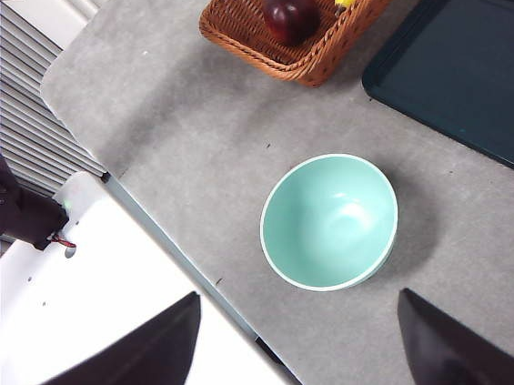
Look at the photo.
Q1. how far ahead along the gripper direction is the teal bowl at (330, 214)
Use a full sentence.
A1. In the pointing direction, the distance still to close between the jaws and the teal bowl at (330, 214) is 260 mm.

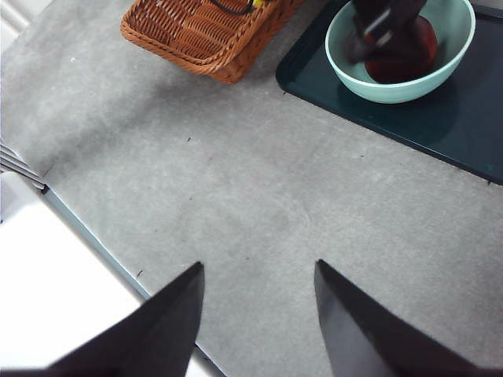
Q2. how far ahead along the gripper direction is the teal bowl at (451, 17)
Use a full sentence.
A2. In the pointing direction, the distance still to close between the jaws and the teal bowl at (451, 17) is 236 mm.

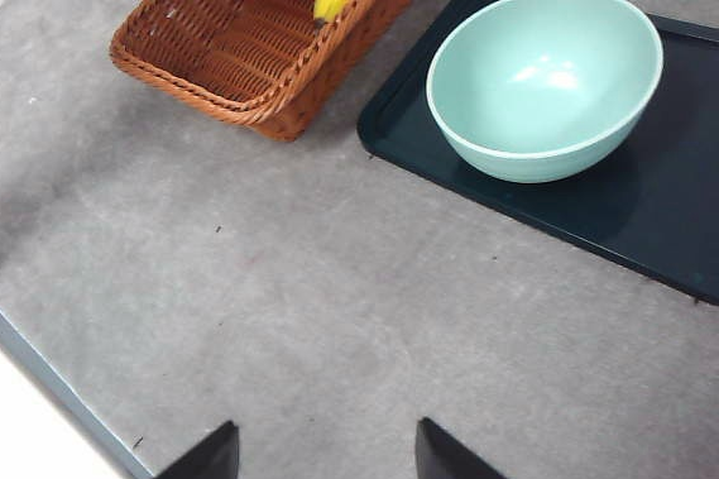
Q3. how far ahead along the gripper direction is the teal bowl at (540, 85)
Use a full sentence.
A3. In the pointing direction, the distance still to close between the jaws and the teal bowl at (540, 85) is 292 mm.

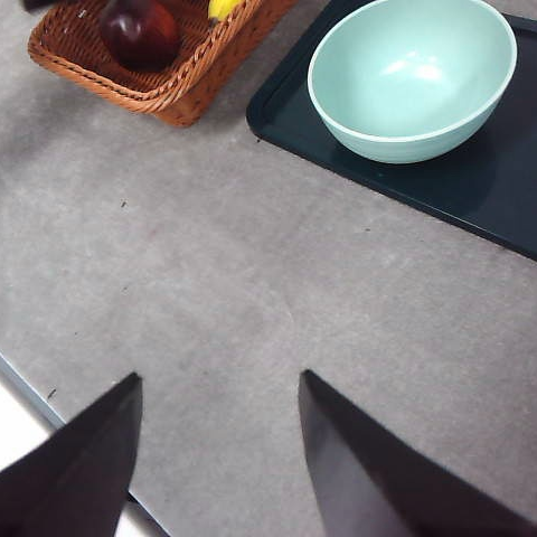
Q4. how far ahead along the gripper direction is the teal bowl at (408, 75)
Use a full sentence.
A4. In the pointing direction, the distance still to close between the jaws and the teal bowl at (408, 75) is 293 mm.

